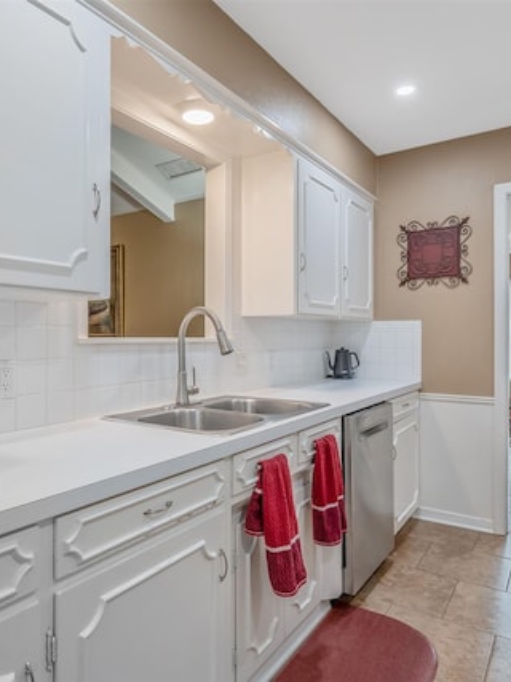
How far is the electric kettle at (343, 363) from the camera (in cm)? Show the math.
Opposite edges: (325, 363), (360, 363)
True size: about 24.0 cm
Size in the image = 360 - 325 = 35 px
Focal length: about 490 px
Distance = focal length * true size / size in the image = 490 * 24.0 / 35 = 336.0 cm
